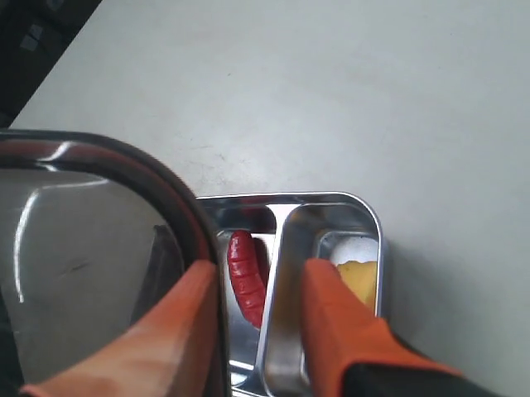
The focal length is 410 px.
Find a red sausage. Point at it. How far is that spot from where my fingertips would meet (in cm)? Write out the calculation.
Where the fingertips would meet: pixel (261, 304), depth ≈ 12.0 cm
Red sausage: pixel (245, 279), depth ≈ 36.3 cm
Ahead = object depth - fingertip depth = 36.3 - 12.0 = 24.3 cm
Right of the fingertips ≈ -1.5 cm
Down from the fingertips ≈ 4.1 cm
Straight-line distance = sqrt(ahead^2 + right^2 + down^2) = sqrt(24.3^2 + (-1.5)^2 + 4.1^2) = 24.7 cm
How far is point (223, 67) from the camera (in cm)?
53.3
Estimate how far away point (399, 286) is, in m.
0.312
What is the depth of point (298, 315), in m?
0.334
